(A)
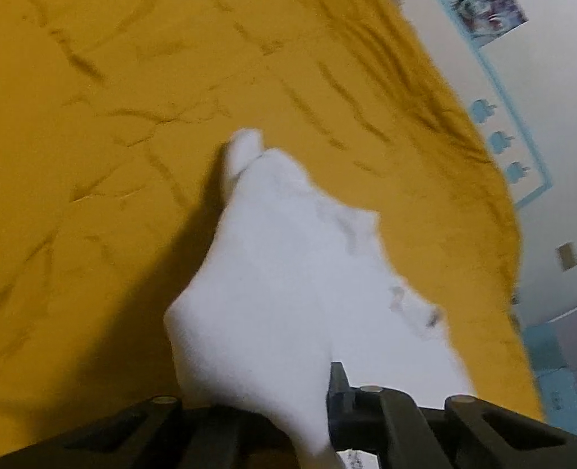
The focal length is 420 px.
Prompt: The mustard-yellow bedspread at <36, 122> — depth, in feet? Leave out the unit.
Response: 0.5

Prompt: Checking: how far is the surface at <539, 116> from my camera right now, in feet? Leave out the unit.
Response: 5.7

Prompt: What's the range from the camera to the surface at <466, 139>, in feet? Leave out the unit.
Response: 5.1

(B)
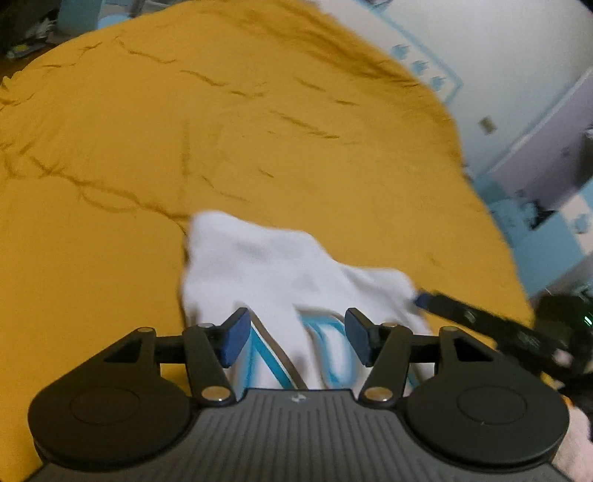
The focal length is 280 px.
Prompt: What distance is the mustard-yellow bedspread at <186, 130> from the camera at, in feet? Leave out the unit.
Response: 0.8

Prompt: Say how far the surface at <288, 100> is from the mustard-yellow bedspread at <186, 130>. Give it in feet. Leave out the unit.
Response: 0.9

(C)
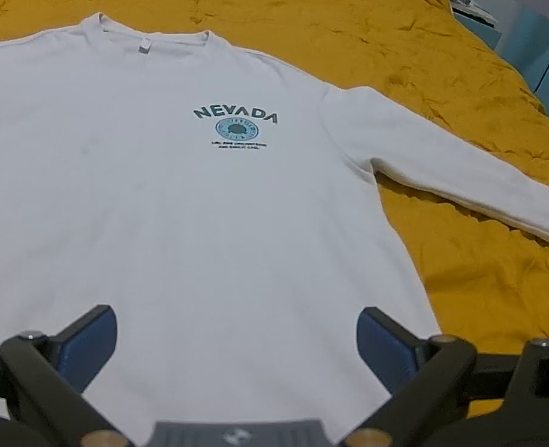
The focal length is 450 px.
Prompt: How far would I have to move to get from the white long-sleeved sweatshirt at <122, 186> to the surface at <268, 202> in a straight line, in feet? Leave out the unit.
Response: 0.4

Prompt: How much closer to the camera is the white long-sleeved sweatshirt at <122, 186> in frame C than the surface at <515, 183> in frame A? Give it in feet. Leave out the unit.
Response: 4.9

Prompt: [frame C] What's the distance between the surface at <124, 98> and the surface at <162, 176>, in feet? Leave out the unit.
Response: 0.5

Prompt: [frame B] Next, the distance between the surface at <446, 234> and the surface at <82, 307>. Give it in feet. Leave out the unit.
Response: 2.0

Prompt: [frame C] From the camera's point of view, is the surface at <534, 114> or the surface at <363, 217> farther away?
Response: surface at <534, 114>

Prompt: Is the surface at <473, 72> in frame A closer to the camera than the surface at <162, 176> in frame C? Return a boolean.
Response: False

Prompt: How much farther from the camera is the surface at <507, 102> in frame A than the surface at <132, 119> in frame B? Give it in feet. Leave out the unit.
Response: 5.0

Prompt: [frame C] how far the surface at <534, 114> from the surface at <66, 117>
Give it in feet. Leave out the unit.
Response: 2.8

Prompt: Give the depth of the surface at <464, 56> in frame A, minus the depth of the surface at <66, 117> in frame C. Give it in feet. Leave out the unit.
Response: 4.1

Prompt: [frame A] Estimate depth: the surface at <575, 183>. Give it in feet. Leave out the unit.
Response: 6.0

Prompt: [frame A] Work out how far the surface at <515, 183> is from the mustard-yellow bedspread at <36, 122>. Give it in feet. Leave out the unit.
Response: 7.0

